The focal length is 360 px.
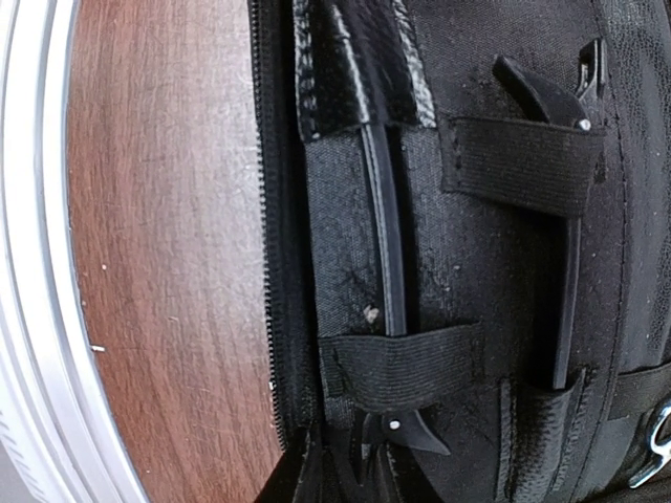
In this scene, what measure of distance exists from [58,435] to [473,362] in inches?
7.47

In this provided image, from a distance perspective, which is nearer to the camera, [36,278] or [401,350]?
[401,350]

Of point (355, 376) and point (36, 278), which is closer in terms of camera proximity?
point (355, 376)

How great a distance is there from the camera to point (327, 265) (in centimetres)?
8.3

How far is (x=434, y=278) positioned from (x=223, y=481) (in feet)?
0.359

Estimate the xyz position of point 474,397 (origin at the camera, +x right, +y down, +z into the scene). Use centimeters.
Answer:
(3.6, 4.0, 8.6)

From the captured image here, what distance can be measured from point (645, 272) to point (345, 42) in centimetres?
9.7

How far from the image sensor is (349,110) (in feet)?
0.223

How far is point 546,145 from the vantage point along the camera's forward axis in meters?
0.061

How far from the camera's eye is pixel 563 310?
0.074m

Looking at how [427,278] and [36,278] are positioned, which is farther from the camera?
[36,278]

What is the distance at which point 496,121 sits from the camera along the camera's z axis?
6.5 cm

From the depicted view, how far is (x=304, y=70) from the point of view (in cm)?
7.3

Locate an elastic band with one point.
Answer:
(403,367)

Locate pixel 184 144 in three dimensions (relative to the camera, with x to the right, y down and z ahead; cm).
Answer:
(-4.2, -2.8, 8.7)

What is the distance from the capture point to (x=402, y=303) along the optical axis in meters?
0.077

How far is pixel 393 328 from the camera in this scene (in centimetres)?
7.7

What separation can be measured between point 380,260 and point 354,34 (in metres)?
0.049
